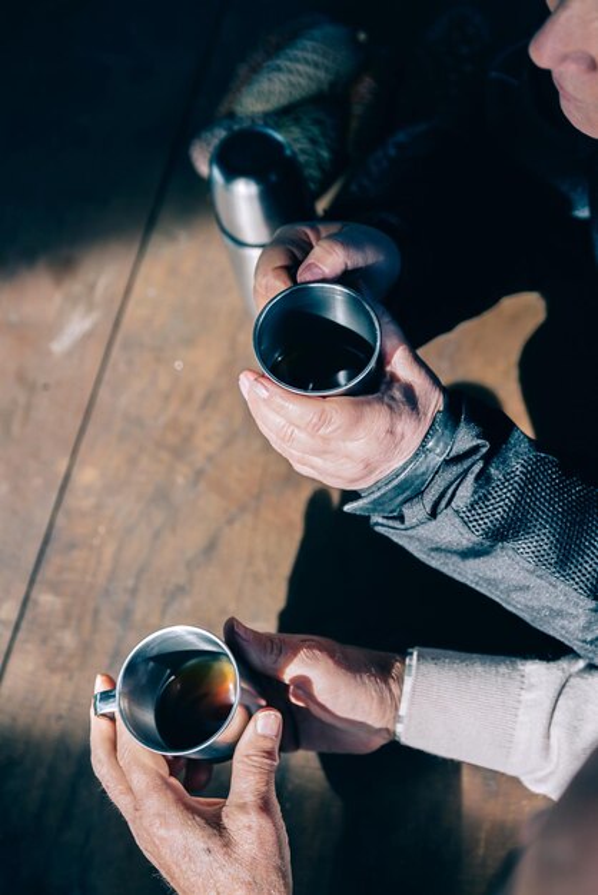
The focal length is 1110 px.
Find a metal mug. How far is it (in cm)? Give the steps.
Pixel: (166, 674)
Edge pixels: (118, 679), (262, 706)
Span in pixels = √((262 − 118)² + (706 − 679)²) = 147 px
Physical span ≈ 9.1 cm
Distance = focal length × physical span ÷ span in pixels = 1110 × 9.1 ÷ 147 = 68.7 cm
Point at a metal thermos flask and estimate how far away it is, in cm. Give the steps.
Pixel: (255, 196)
Edge pixels: (251, 310), (259, 126)
Span in pixels = √((259 − 251)² + (310 − 126)²) = 184 px
Physical span ≈ 14.2 cm
Distance = focal length × physical span ÷ span in pixels = 1110 × 14.2 ÷ 184 = 85.7 cm
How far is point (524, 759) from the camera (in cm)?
77.4
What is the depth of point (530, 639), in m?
0.883
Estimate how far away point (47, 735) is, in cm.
89.2
